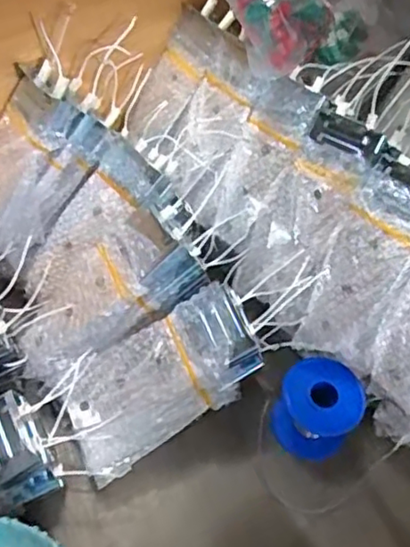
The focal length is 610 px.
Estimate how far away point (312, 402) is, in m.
0.477
